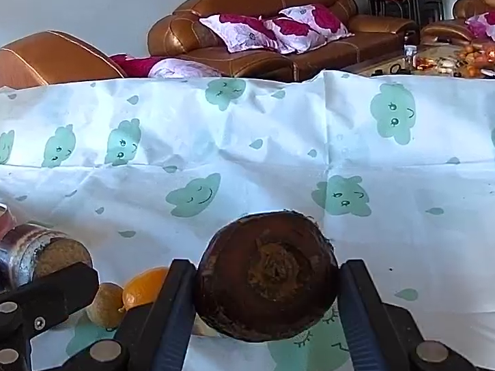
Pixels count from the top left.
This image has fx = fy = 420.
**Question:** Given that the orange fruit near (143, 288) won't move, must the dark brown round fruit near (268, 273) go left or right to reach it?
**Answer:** left

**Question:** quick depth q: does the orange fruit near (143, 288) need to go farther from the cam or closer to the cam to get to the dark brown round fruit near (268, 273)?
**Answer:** closer

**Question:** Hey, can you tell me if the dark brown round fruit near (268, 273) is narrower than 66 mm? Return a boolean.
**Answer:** true

